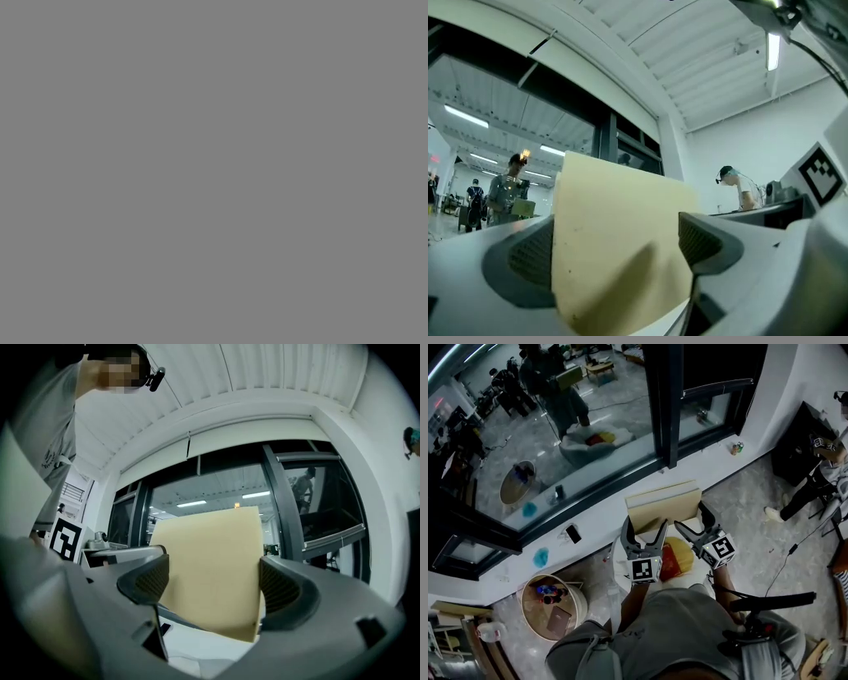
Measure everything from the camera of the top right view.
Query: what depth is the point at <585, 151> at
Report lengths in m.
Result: 3.294 m
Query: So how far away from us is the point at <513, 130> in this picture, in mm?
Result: 1883 mm
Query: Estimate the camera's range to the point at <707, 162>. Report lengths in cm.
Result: 226.4 cm
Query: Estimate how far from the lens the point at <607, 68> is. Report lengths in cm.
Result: 102.3 cm
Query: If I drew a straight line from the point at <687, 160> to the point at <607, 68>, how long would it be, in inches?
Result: 65.3 in
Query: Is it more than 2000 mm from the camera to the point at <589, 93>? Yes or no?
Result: no
